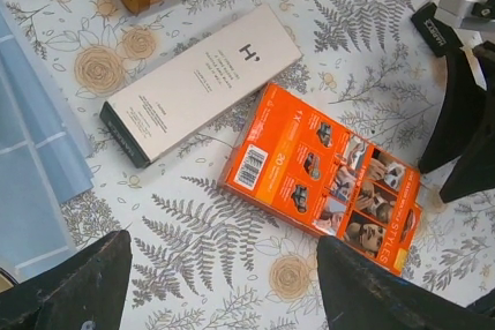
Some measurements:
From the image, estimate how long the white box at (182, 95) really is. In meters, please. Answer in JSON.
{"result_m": 0.170}
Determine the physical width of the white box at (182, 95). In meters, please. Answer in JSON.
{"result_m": 0.054}
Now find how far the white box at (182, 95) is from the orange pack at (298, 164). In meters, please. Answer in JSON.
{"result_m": 0.114}
